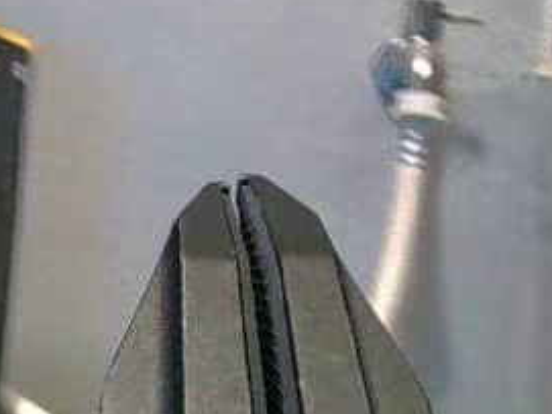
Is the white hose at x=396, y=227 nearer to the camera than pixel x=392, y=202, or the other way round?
white hose at x=396, y=227
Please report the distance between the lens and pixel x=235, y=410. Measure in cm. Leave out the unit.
7.4
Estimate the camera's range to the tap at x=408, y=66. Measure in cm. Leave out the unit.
56.9
